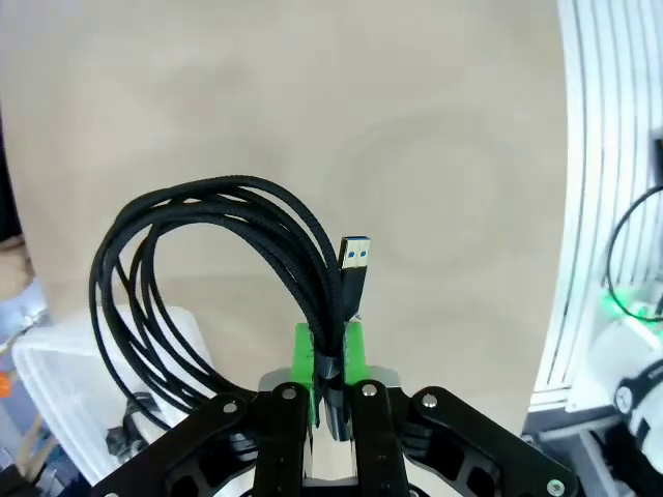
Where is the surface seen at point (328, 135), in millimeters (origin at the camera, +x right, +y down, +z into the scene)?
(-2, -95, 286)

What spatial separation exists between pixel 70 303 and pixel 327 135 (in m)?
0.37

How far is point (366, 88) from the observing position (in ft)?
0.88

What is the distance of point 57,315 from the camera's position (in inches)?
15.65

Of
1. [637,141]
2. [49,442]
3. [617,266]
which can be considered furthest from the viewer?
[49,442]

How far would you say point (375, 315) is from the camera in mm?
340

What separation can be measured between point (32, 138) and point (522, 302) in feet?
1.79

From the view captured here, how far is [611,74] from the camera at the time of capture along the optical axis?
0.34 m

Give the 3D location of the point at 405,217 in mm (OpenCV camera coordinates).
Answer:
(61, -31, 304)

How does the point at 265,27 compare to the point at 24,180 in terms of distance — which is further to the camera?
the point at 24,180

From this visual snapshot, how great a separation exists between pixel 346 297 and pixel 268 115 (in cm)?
19.8

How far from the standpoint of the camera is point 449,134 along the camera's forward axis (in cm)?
27.4

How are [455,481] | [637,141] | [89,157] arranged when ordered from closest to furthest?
[455,481] → [89,157] → [637,141]

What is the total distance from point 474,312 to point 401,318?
0.227 feet

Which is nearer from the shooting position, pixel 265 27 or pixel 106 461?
pixel 265 27

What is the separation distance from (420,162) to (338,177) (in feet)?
0.22

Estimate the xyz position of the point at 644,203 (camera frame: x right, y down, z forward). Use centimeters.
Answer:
(44.5, -7.3, 39.6)

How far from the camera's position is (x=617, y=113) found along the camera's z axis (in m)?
0.36

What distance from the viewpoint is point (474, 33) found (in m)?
0.24

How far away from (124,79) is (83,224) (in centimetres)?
16.1

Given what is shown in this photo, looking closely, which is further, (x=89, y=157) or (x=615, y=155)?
(x=615, y=155)

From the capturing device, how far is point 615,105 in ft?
1.18

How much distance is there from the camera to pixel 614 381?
15.94 inches
